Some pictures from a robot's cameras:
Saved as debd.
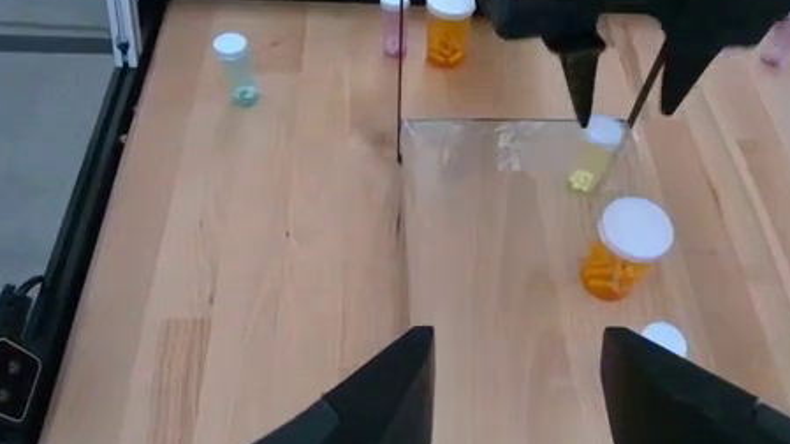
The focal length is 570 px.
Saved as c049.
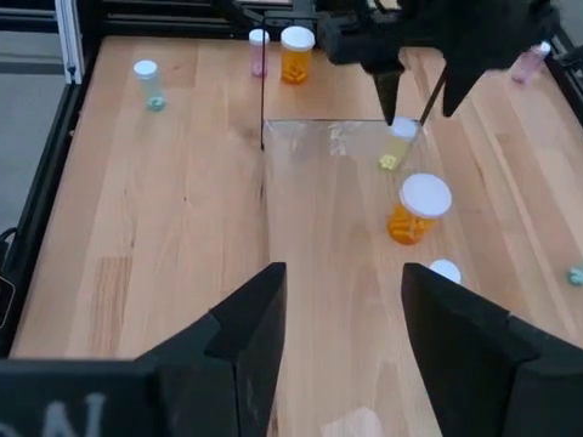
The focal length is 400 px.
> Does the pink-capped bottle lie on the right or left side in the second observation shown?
right
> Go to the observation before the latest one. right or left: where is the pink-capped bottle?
right
